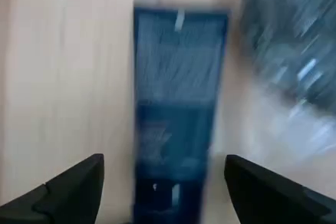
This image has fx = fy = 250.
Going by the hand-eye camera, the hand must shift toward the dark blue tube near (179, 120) up.
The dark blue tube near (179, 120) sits 0.099 m from the camera.
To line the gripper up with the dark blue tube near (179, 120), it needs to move 0.004 m to the right.
